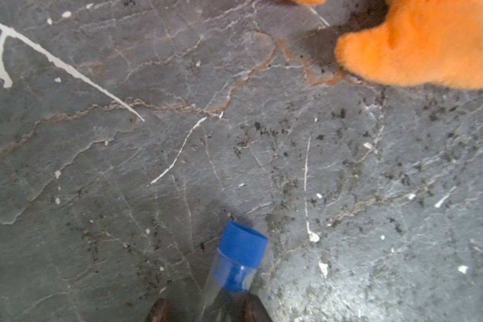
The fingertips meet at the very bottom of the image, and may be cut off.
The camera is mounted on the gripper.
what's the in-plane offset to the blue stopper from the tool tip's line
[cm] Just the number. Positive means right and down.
[+1.3, -2.7]
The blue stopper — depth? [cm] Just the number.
8.7
